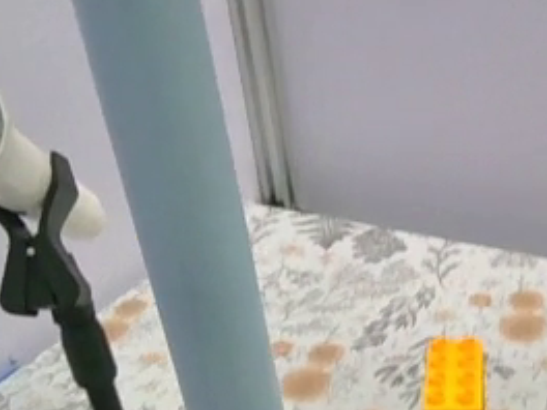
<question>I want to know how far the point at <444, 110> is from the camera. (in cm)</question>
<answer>around 86.6 cm</answer>
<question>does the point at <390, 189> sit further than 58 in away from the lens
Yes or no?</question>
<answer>no</answer>
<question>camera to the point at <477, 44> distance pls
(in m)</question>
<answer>around 0.818 m</answer>
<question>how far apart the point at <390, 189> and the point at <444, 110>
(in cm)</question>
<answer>around 11.4 cm</answer>
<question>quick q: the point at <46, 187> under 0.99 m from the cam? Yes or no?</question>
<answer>yes</answer>
